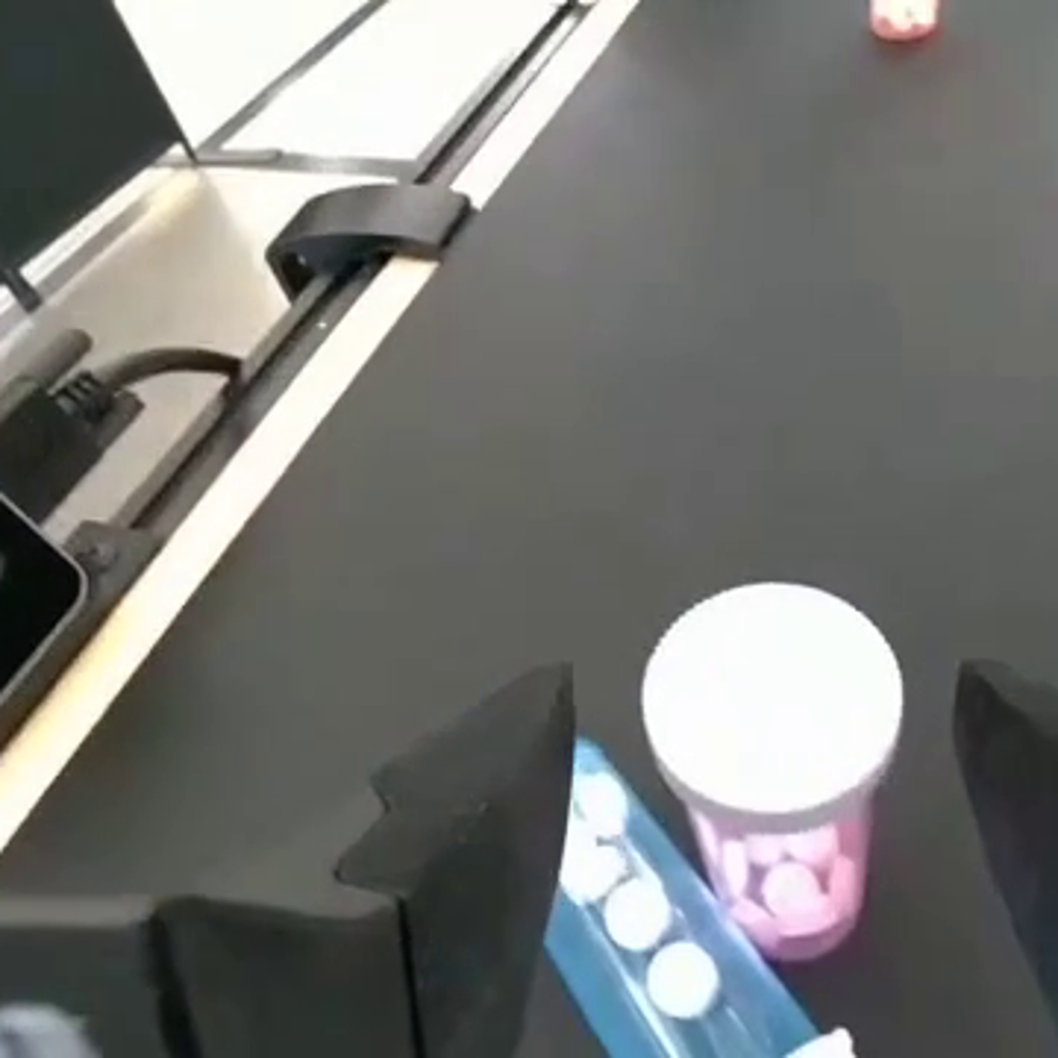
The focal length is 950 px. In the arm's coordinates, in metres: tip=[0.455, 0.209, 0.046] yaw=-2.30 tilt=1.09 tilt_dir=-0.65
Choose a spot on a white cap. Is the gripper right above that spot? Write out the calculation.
White cap: at (774, 674)
Where the gripper would land: (762, 694)
Gap right in the picture ≈ 0.001 m
Gap up in the picture ≈ -0.004 m
Picture right, in the arm's axes = (cos(yaw), sin(yaw)) = (cos(-2.30), sin(-2.30)) = (-0.666, -0.746)
Picture up, in the arm's axes = (-sin(yaw), cos(yaw)) = (0.746, -0.666)
Move = gap right * picture right + gap up * picture up = 0.001 * (-0.666, -0.746) + (-0.004) * (0.746, -0.666) = (-0.004, 0.002) m
Target = tip + move = (0.455, 0.209) + (-0.004, 0.002) = (0.451, 0.211) m
Length of the move = sqrt((-0.004)^2 + 0.002^2) = 0.004 m
Lined up (within 0.02 m)? 0.004 < 0.02, so yes
